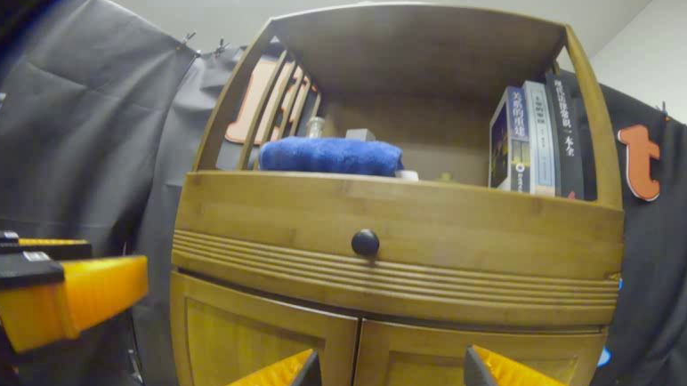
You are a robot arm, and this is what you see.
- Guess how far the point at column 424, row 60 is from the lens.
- approx. 23.0 inches
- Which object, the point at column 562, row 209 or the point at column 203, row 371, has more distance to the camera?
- the point at column 203, row 371
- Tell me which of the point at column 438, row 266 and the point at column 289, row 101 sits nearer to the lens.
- the point at column 438, row 266
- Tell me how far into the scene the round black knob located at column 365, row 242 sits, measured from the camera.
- approx. 9.8 inches
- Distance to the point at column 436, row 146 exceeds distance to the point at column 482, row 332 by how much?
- approx. 17.9 inches
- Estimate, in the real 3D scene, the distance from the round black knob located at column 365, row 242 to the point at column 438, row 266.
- approx. 2.8 inches
